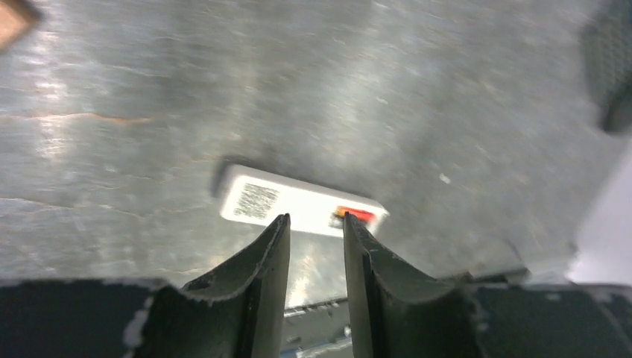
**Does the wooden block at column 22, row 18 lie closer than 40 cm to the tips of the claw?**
Yes.

